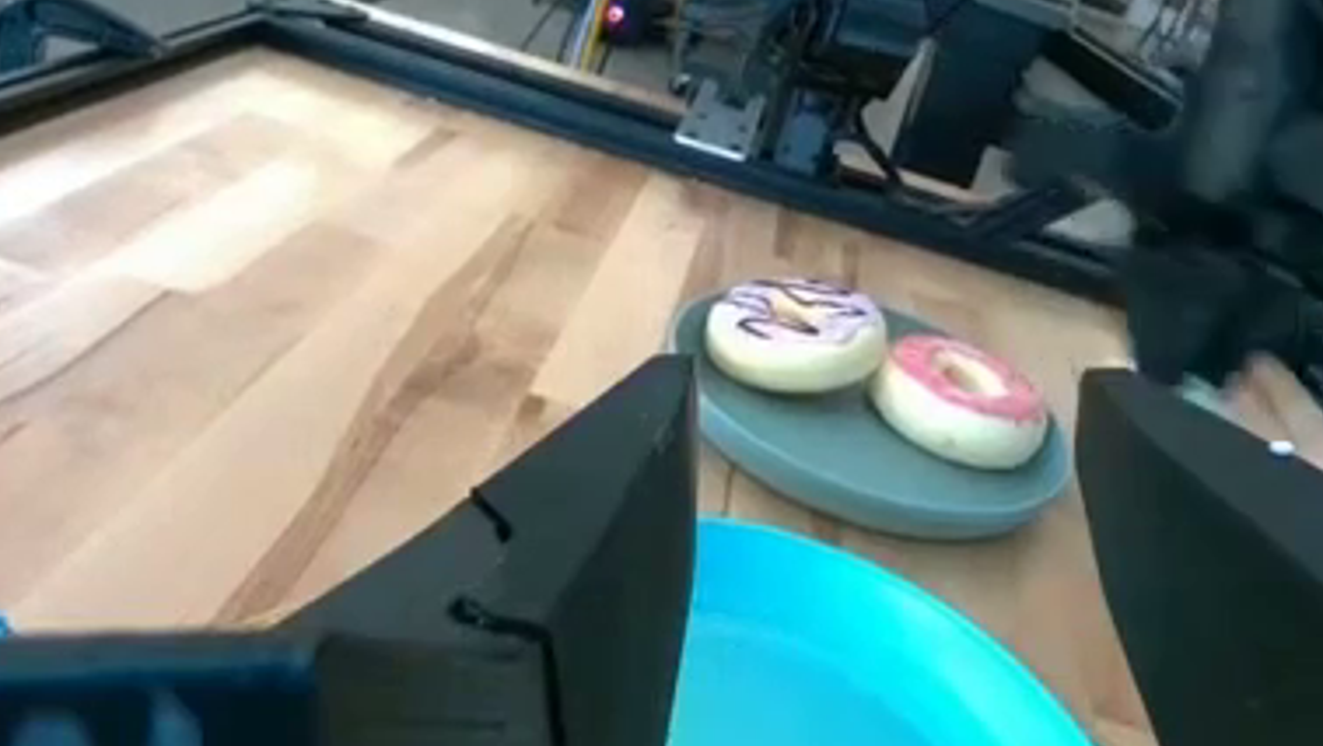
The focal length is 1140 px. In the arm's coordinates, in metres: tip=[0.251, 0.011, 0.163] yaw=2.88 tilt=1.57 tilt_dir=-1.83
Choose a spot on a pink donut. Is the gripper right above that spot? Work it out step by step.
Pink donut: at (964, 397)
Spot straight below the gripper: below the image
Gap right in the image ≈ 0.109 m
Gap up in the image ≈ 0.331 m
Image right, in the arm's axes = (cos(yaw), sin(yaw)) = (cos(2.88), sin(2.88)) = (-0.966, 0.259)
Image up, in the arm's axes = (-sin(yaw), cos(yaw)) = (-0.259, -0.966)
Move = gap right · image right + gap up · image up = 0.109 · (-0.966, 0.259) + 0.331 · (-0.259, -0.966) = (-0.191, -0.292) m
New position = tip + move = (0.251, 0.011) + (-0.191, -0.292) = (0.060, -0.281) m
Distance to move = √((-0.191)² + (-0.292)²) = 0.349 m
Lined up (within 0.02 m)? 0.349 ≥ 0.02, so no
